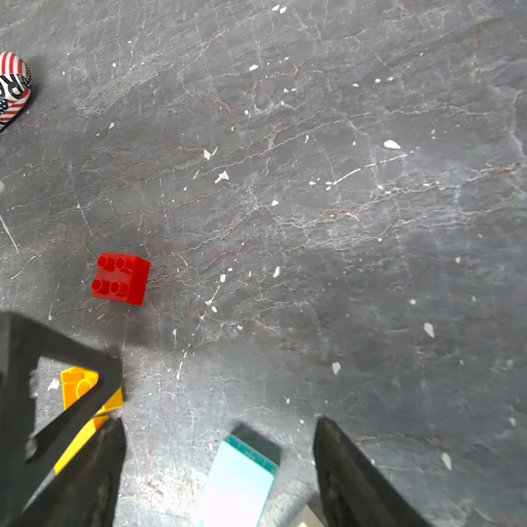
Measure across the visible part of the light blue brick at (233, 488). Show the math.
Physical size ≈ 3.3 cm
Opposite edges: (206, 478), (267, 501)
Apparent size = √((267 − 206)² + (501 − 478)²) = 65 px
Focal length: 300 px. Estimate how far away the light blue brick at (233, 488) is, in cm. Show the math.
Depth = focal length × physical size / apparent size = 300 × 3.3 / 65 = 15.2 cm
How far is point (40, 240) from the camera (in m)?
0.273
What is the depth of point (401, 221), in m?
0.172
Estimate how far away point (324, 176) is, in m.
0.194
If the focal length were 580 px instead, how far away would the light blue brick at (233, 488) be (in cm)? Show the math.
Depth = focal length × physical size / apparent size = 580 × 3.3 / 65 = 29.4 cm
